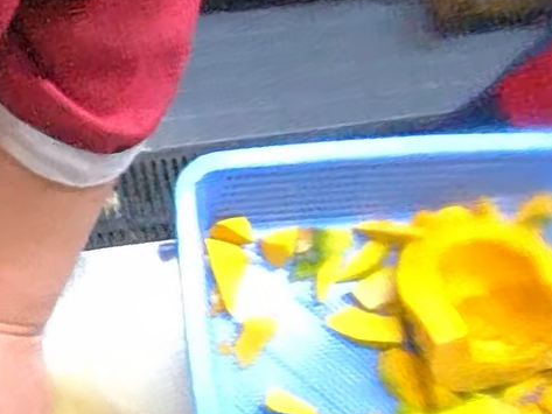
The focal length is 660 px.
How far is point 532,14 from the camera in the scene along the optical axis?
1327 mm

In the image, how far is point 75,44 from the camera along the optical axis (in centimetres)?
28.1

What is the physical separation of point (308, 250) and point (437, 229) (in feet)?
0.307

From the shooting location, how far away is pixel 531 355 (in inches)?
19.34

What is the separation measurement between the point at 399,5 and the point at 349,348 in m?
1.228

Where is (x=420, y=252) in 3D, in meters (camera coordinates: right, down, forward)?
(0.095, 0.032, 0.491)

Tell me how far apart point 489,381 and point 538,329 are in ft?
0.156

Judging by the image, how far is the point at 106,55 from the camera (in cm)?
28.9

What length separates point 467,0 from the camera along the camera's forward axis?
145.1 cm

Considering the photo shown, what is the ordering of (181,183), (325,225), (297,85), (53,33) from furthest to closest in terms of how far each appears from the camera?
1. (297,85)
2. (325,225)
3. (181,183)
4. (53,33)

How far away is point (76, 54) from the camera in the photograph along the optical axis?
0.283 meters

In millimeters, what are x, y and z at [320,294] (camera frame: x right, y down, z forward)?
(30, 65, 501)

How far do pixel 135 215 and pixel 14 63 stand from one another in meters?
0.424

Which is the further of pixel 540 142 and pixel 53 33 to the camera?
pixel 540 142

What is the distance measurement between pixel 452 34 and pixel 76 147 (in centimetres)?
132.0

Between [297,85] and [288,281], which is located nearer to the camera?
[288,281]

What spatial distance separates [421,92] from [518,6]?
28.5 cm

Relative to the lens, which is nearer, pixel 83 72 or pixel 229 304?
pixel 83 72

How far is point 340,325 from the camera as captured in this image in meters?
0.495

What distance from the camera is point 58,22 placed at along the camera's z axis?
0.273 metres

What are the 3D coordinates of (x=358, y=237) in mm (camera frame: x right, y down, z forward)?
(57, 23, 516)

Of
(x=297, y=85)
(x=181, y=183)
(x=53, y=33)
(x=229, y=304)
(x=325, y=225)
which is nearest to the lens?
(x=53, y=33)

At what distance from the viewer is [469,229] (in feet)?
1.682
